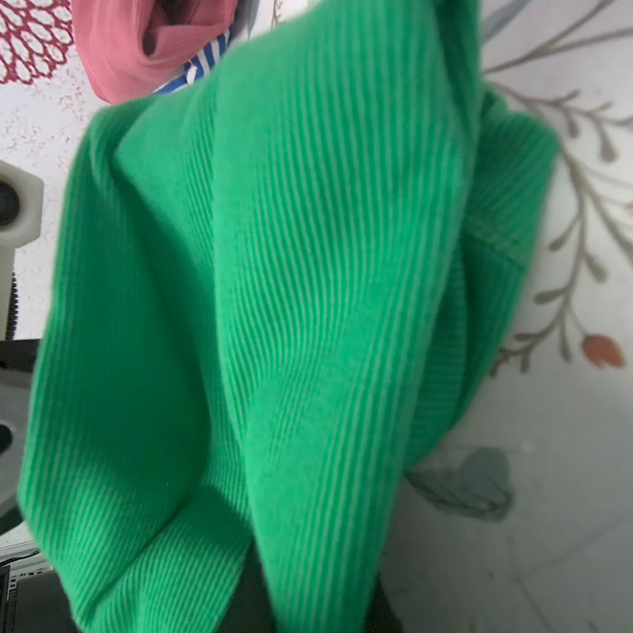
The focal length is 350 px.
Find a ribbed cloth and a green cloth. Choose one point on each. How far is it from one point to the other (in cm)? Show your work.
Ribbed cloth: pixel (135, 38), depth ≈ 17.6 cm
Green cloth: pixel (304, 209), depth ≈ 6.5 cm
Offset across the image ≈ 13.9 cm
Depth offset = 17.6 − 6.5 = 11.1 cm
Straight-line distance = √(offset across the image² + depth offset²) = √(13.9² + 11.1²) = 17.8 cm
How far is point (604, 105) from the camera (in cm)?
6.5
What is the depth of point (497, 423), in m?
0.074
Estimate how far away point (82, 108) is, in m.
0.489
